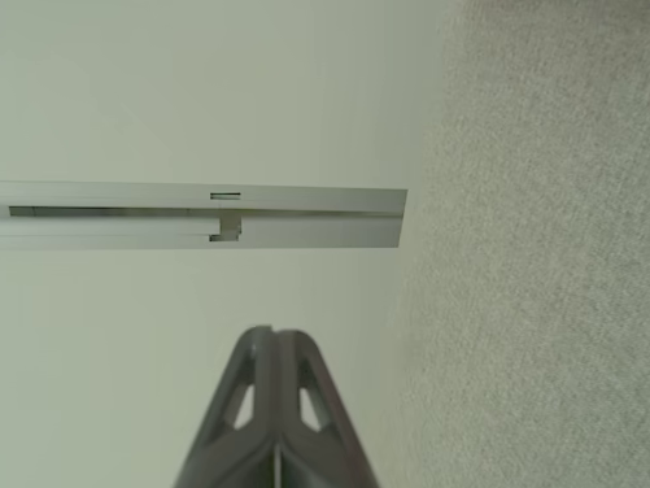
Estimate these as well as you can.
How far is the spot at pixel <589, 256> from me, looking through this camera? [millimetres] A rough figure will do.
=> 222 millimeters
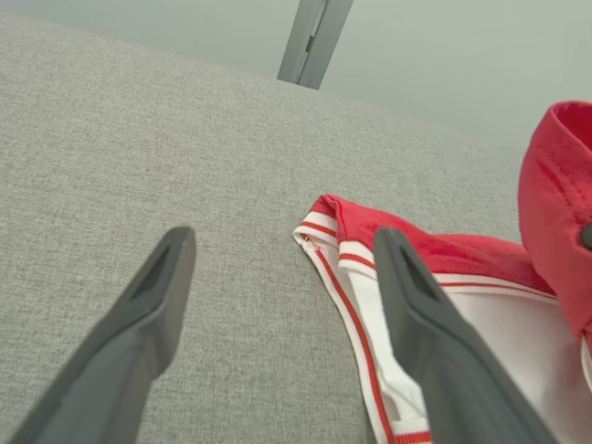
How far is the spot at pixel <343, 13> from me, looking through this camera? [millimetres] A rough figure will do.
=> 681 millimeters
